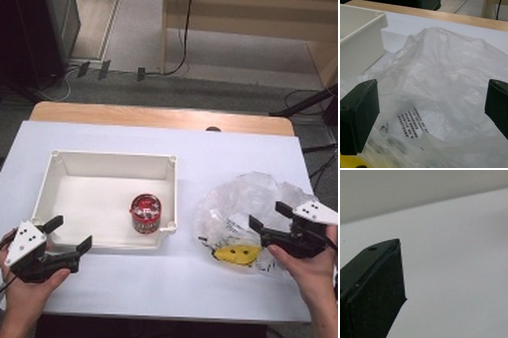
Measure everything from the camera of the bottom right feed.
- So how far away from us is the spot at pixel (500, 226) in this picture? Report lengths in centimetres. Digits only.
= 25.6
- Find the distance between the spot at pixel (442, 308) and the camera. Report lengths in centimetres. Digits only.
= 19.0
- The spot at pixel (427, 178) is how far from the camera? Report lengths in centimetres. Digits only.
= 27.4
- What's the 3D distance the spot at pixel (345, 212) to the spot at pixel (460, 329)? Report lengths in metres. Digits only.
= 0.152
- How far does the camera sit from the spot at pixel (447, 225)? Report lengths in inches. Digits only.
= 10.3
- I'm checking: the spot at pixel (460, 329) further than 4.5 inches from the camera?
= Yep.
